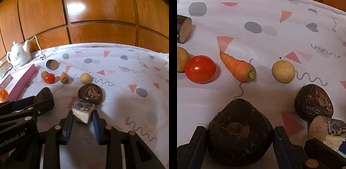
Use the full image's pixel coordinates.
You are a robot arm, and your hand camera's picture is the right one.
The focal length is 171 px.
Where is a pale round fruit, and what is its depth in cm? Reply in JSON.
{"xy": [284, 72], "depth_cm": 18.7}
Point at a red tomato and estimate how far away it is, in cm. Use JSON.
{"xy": [200, 69], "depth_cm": 15.8}
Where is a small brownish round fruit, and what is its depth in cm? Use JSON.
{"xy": [177, 59], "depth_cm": 16.0}
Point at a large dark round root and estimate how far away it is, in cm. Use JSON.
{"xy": [241, 136], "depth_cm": 10.4}
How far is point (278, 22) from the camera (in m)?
0.30
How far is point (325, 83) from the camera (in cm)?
21.0
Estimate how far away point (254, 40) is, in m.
0.25
